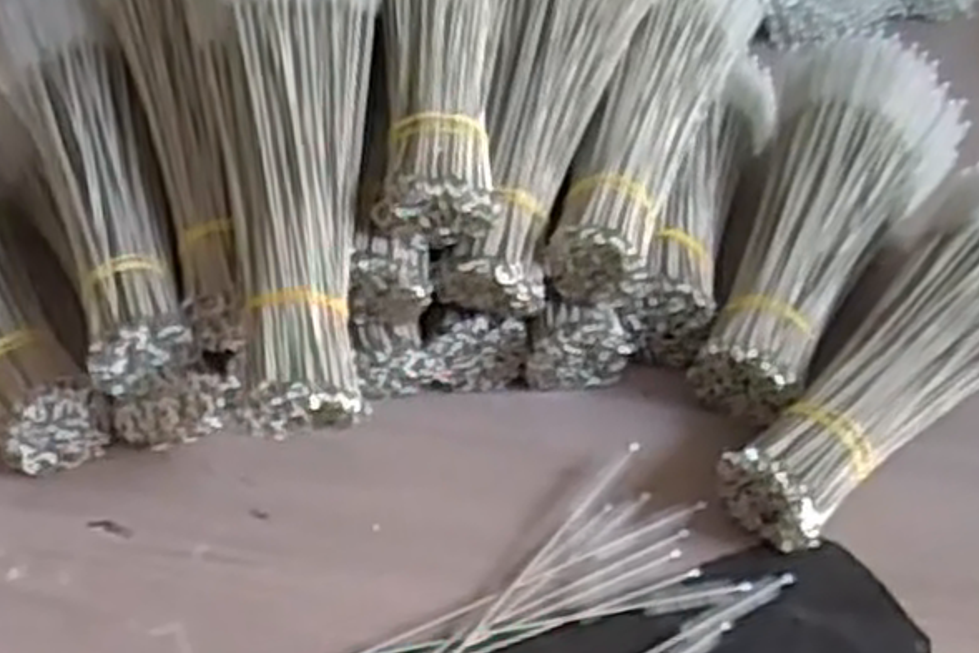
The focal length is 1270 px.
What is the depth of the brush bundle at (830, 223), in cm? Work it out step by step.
Opposite edges: (889, 39), (766, 425)
Physical size: about 20.5 cm
Apparent size = sqrt((889 - 766)^2 + (425 - 39)^2) = 405 px
Depth = focal length * physical size / apparent size = 1270 * 20.5 / 405 = 64.3 cm
